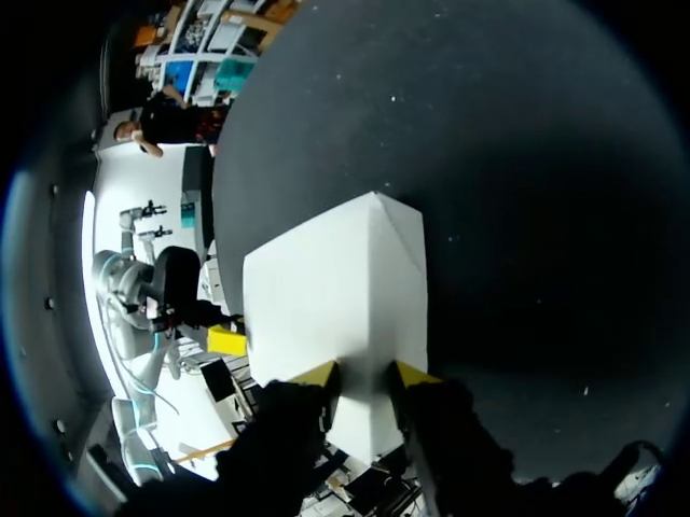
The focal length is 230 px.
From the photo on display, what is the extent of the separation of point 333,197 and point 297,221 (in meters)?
0.07

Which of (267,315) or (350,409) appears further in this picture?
(267,315)

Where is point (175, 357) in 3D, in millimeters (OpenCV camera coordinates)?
(-1352, 591, 1158)

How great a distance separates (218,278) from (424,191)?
2.87 meters

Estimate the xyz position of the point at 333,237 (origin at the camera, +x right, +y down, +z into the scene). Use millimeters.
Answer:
(-14, -20, 116)

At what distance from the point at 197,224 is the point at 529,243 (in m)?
1.77

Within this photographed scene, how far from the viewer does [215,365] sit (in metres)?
1.59

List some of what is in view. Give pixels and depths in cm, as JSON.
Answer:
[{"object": "box", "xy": [323, 302], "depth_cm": 11.9}]

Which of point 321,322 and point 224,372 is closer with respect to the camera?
point 321,322

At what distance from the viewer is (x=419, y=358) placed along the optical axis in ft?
0.39

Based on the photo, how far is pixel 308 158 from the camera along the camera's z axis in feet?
0.67

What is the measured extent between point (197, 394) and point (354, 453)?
3.35m

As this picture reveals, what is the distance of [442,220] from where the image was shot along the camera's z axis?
4.75 inches

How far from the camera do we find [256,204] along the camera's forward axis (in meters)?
0.32

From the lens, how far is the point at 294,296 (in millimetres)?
143

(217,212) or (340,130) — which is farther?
(217,212)

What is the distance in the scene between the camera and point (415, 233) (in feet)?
0.39

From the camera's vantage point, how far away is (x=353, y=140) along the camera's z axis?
0.514 feet
